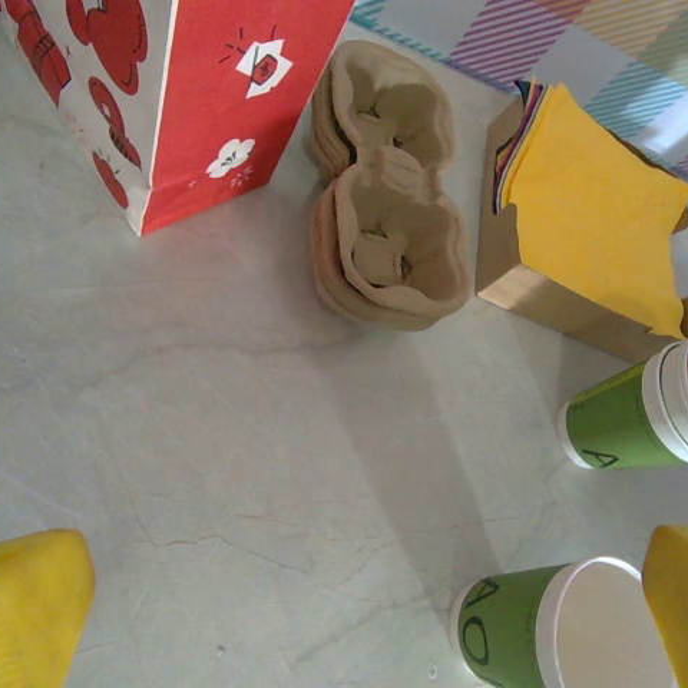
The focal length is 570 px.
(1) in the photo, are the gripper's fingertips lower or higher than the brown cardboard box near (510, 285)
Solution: lower
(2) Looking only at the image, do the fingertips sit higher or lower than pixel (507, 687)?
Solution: higher
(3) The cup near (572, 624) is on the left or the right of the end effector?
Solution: right
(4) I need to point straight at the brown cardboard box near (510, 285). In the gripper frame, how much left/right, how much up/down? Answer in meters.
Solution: right 0.12 m / down 0.09 m
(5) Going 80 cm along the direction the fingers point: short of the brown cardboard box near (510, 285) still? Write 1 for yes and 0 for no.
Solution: 0
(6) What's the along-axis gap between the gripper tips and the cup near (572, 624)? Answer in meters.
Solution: 0.13 m
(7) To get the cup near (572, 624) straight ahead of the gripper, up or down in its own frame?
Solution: down
